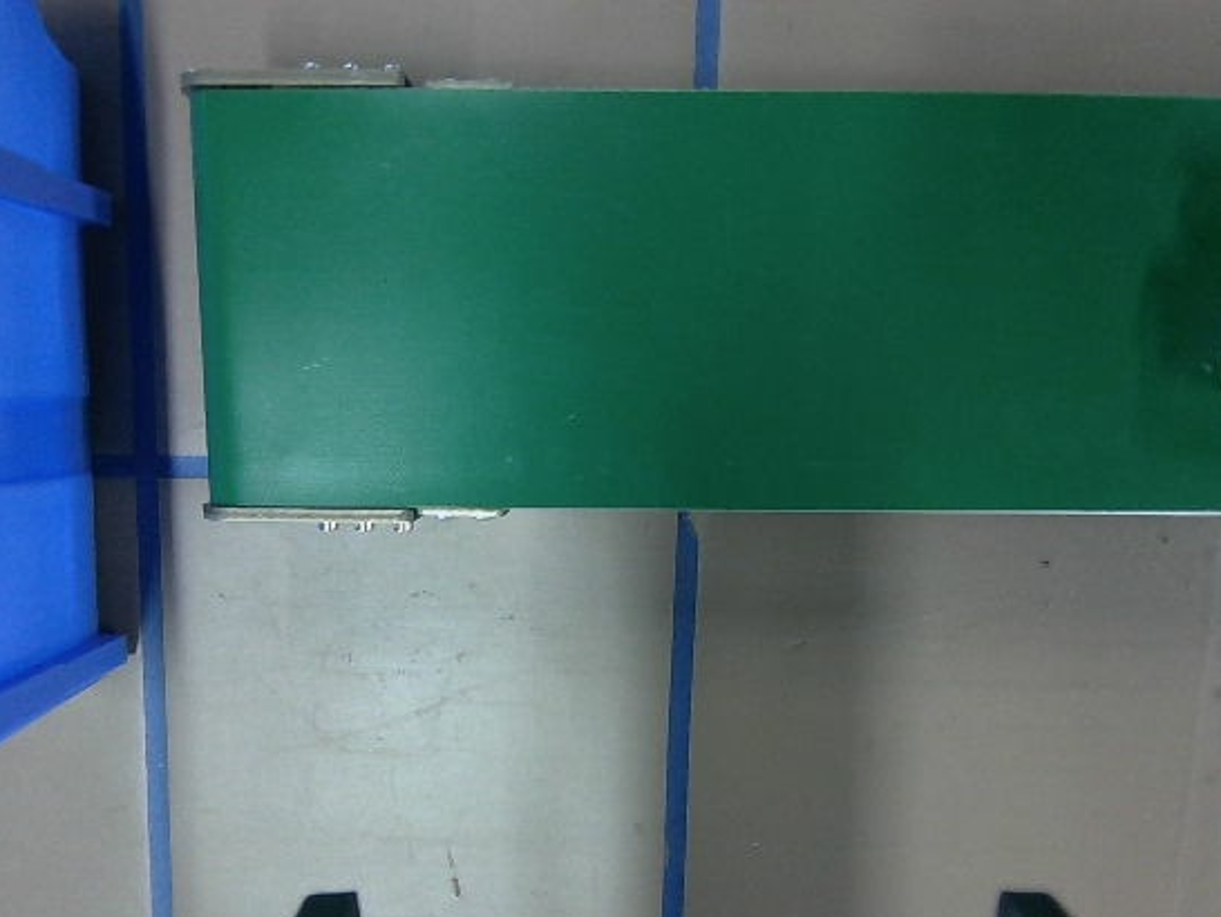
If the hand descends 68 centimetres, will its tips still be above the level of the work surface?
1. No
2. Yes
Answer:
1. No
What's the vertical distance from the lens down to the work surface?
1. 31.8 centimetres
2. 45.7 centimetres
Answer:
2. 45.7 centimetres
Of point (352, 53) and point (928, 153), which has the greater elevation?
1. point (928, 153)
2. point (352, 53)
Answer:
1. point (928, 153)
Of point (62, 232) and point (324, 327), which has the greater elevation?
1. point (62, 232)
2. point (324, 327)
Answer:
2. point (324, 327)
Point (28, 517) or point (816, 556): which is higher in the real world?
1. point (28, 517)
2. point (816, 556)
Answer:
1. point (28, 517)
